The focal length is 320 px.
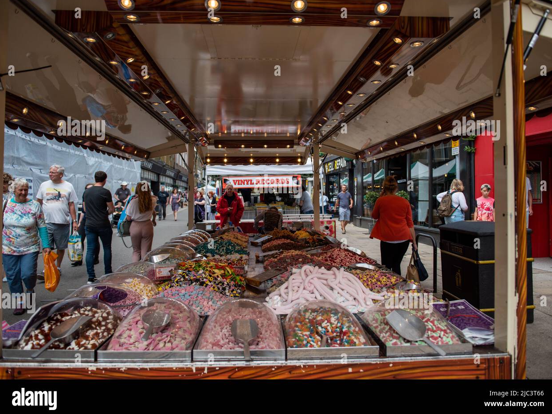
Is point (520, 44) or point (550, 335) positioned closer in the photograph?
point (520, 44)

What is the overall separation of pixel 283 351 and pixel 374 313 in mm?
696

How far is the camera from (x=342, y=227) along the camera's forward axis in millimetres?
13983

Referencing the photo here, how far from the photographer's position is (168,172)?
30076 millimetres

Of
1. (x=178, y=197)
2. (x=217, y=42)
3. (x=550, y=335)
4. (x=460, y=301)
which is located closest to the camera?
(x=460, y=301)

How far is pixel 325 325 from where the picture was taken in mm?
1852

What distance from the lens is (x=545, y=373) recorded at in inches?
111

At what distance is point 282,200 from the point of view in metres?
14.3

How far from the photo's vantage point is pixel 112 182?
692 inches

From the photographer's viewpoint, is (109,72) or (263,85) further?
(263,85)

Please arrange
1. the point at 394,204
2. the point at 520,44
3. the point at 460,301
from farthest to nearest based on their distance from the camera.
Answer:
the point at 394,204
the point at 460,301
the point at 520,44

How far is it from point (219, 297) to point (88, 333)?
3.20 feet

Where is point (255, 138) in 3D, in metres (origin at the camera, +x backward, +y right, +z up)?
(-7.70, -0.49, 1.63)

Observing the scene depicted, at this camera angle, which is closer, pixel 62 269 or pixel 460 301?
pixel 460 301

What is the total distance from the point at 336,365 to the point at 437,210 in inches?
339

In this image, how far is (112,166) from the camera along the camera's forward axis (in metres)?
17.6

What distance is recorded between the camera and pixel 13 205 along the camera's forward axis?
14.4 feet

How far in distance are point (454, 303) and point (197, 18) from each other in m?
2.56

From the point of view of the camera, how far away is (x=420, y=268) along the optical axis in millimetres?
4960

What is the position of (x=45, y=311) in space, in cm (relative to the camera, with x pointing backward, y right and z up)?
(-186, -132, -60)

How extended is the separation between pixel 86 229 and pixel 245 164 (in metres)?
4.80

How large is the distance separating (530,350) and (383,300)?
7.28ft
